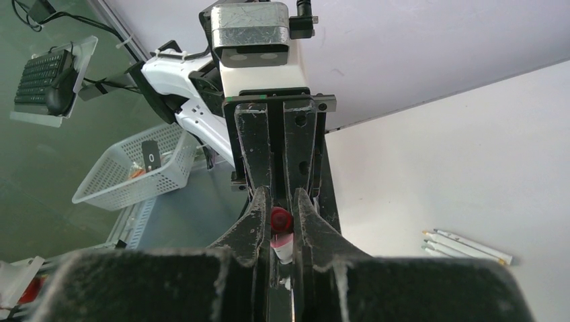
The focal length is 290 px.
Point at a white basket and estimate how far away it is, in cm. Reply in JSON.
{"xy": [107, 190], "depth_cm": 74.3}
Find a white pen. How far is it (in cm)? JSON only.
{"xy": [452, 236], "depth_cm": 44.8}
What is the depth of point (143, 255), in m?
0.035
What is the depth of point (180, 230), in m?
0.698
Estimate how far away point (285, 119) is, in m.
0.185
